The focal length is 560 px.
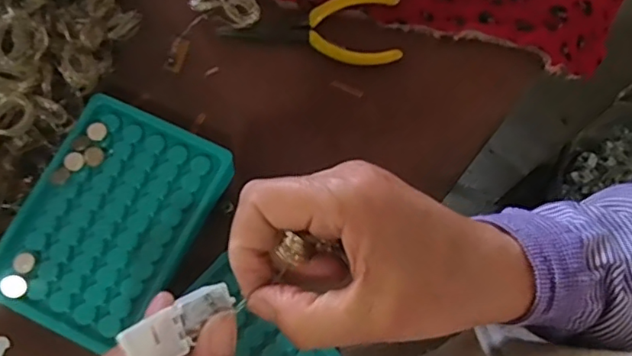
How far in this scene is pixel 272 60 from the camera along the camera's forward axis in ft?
1.254

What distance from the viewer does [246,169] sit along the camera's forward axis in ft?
1.179

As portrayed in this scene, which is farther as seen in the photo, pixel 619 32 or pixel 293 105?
pixel 619 32

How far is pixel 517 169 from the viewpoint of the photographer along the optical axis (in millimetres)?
954

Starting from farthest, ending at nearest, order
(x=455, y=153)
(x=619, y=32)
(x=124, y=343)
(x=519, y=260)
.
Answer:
(x=619, y=32)
(x=455, y=153)
(x=519, y=260)
(x=124, y=343)

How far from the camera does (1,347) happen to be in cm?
32.4

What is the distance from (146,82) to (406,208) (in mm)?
224

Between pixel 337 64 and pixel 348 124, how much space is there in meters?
0.048

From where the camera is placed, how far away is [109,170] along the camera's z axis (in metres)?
0.335

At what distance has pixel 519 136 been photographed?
856 millimetres

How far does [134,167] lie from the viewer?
13.27 inches

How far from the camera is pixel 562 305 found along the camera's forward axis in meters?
0.250

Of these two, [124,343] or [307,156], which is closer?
[124,343]

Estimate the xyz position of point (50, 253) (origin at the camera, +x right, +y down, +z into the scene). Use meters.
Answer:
(-0.151, 0.043, 0.317)

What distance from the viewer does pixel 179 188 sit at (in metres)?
0.333

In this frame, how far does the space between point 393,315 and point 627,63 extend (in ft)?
1.810

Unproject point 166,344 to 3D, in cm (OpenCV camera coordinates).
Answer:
(-5.7, 6.3, 21.2)

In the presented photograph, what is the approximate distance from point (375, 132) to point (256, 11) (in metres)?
0.117

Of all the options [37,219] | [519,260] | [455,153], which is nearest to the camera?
[519,260]

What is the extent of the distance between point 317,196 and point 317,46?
0.617ft

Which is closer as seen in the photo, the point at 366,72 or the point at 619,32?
the point at 366,72

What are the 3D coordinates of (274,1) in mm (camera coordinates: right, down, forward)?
(-29, -122, 391)

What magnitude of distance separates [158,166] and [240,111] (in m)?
0.067
